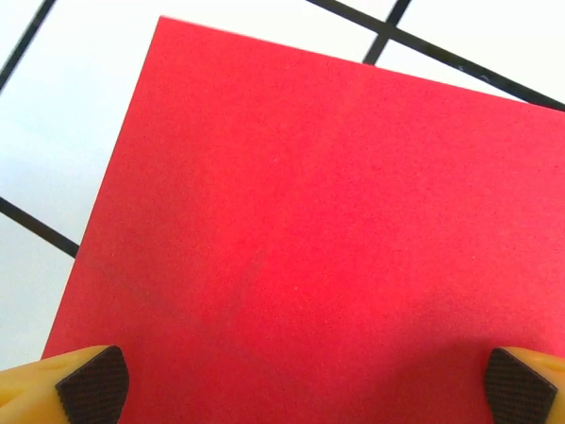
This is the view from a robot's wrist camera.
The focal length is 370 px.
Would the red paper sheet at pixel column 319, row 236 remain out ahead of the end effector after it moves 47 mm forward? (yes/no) no
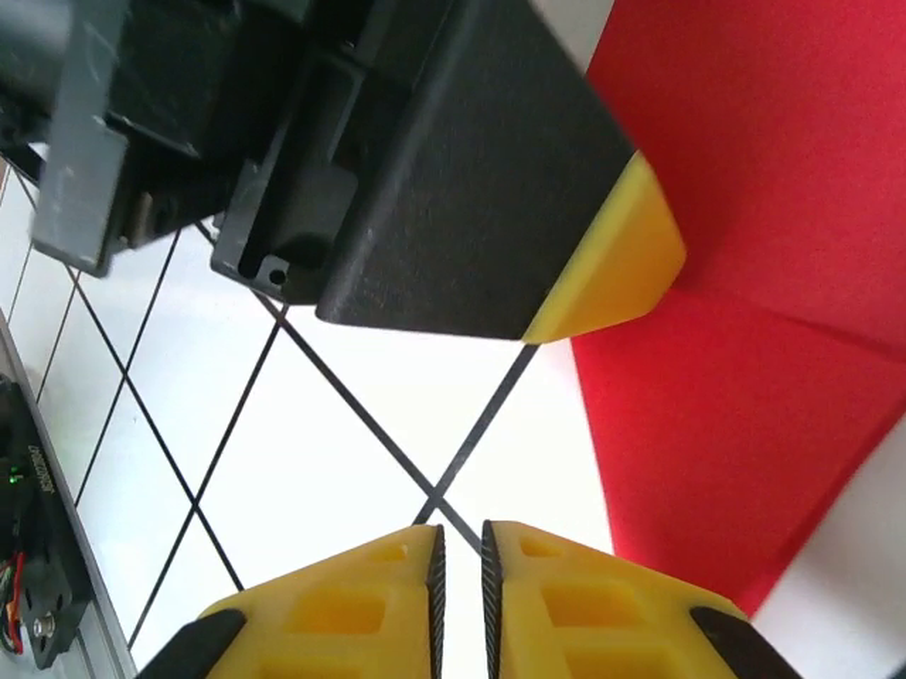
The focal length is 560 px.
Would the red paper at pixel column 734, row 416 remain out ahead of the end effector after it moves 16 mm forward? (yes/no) yes
